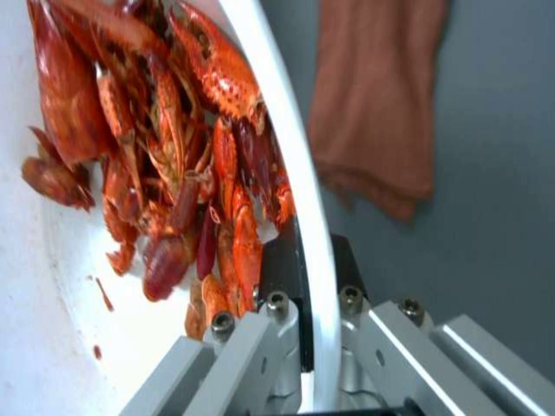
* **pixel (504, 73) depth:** 22.6 cm.
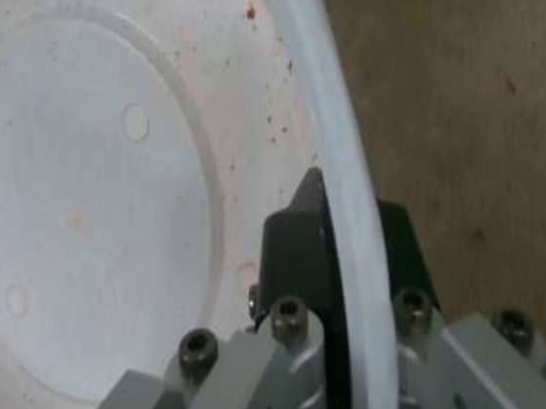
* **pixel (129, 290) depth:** 18.9 cm.
